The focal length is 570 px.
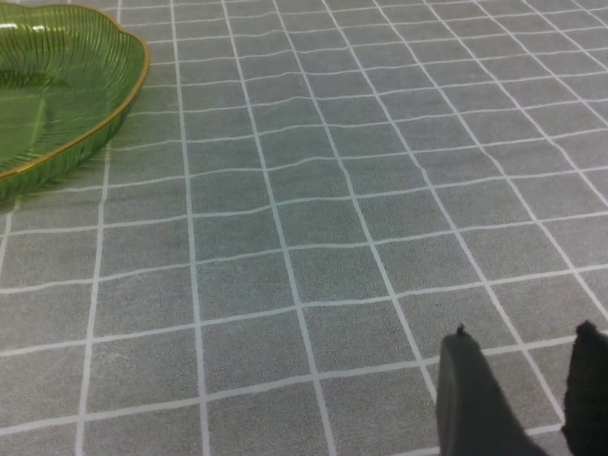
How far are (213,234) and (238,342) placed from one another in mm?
76

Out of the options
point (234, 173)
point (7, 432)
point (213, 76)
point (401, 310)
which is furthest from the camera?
point (213, 76)

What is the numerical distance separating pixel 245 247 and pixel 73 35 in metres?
0.253

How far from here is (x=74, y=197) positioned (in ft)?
1.116

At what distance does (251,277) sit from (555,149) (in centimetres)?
22.5

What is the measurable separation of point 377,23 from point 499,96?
0.501ft

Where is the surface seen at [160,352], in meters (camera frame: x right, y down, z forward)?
(-0.065, 0.056, 0.259)

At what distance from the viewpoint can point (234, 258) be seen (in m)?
0.304

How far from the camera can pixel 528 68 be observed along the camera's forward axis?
46.4 centimetres

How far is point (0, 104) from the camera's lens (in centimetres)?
41.6

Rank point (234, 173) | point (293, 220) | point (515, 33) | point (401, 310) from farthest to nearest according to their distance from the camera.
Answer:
point (515, 33)
point (234, 173)
point (293, 220)
point (401, 310)

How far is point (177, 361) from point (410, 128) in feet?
0.761

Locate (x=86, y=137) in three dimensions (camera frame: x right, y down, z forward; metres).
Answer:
(-0.122, -0.051, 0.325)

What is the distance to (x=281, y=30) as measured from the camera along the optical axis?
0.515 metres

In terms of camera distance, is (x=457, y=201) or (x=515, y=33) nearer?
(x=457, y=201)

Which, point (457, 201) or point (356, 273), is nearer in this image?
point (356, 273)

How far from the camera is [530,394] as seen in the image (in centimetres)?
24.5

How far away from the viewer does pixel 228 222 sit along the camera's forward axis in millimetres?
325

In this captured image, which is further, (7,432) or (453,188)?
(453,188)

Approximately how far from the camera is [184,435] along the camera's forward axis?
0.229m

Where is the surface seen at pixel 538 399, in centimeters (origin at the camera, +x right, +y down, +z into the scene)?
(9.9, 7.3, 24.3)

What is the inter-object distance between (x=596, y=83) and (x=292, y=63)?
236 mm

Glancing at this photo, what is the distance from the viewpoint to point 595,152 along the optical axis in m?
0.379
